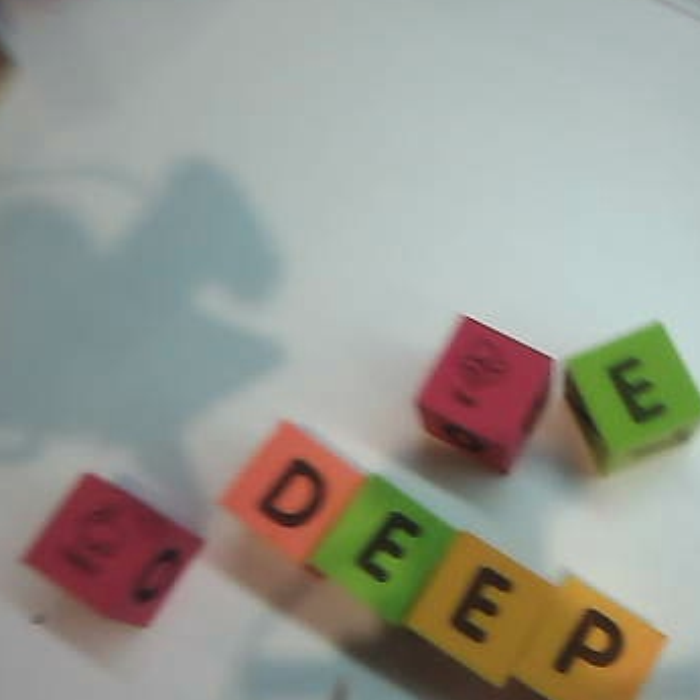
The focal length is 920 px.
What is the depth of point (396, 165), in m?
0.533
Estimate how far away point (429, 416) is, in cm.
45.3
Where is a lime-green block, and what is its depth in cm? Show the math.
Location: (386, 544)
Endpoints: (353, 593), (417, 504)
Span in pixels = √((417 - 353)² + (593 - 504)²) = 110 px
True span ≈ 4.9 cm
Depth = focal length · true span / span in pixels = 920 · 4.9 / 110 = 41.0 cm
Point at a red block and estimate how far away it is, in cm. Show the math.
Location: (481, 400)
Endpoints: (457, 446), (515, 339)
Span in pixels = √((515 - 457)² + (446 - 339)²) = 122 px
True span ≈ 6.1 cm
Depth = focal length · true span / span in pixels = 920 · 6.1 / 122 = 46.0 cm
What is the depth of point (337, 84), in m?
0.552
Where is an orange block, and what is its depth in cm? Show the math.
Location: (293, 492)
Endpoints: (260, 533), (324, 446)
Span in pixels = √((324 - 260)² + (533 - 446)²) = 108 px
True span ≈ 4.9 cm
Depth = focal length · true span / span in pixels = 920 · 4.9 / 108 = 41.7 cm
